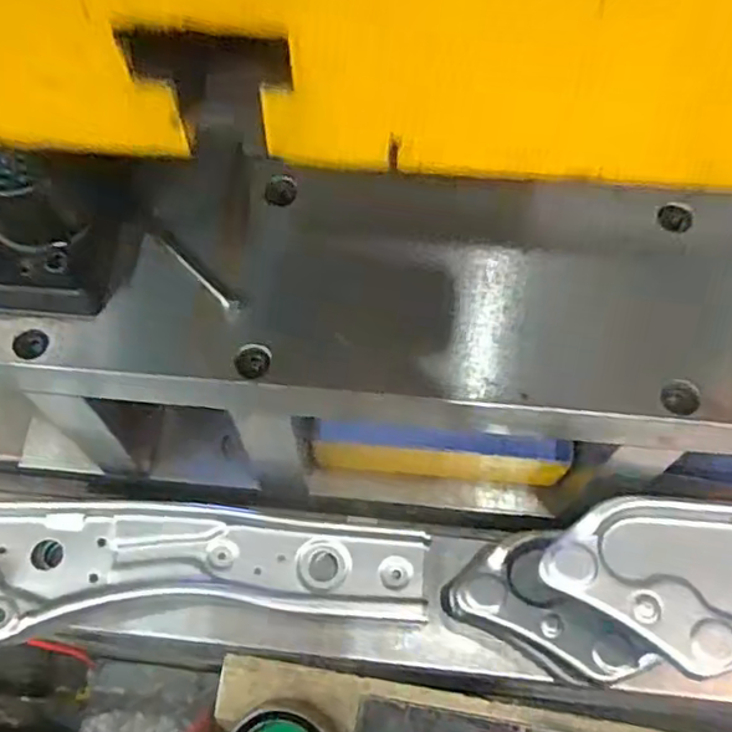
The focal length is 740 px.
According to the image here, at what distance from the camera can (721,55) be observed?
17.8 cm

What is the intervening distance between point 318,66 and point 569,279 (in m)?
0.364

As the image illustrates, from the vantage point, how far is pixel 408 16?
0.175 meters

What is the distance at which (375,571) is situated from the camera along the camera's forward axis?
1.875 ft

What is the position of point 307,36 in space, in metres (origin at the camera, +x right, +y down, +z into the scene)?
(-0.014, -0.071, 0.183)

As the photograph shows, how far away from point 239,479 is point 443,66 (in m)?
0.476

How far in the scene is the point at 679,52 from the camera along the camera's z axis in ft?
0.586

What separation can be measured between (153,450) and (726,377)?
42.7 cm

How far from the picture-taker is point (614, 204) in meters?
0.498

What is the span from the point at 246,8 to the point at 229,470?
47.6 centimetres

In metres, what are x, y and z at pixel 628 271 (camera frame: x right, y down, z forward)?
(0.166, -0.052, 0.502)

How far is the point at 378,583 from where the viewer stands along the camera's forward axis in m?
0.566

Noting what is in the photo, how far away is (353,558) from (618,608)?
0.674 feet

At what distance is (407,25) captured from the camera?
17.7cm

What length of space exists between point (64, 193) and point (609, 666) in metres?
0.476

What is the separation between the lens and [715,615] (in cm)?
46.6

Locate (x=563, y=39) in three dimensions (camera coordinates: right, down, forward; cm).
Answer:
(4.1, -6.6, 17.7)

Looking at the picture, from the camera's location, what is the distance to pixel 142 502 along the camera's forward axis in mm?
592
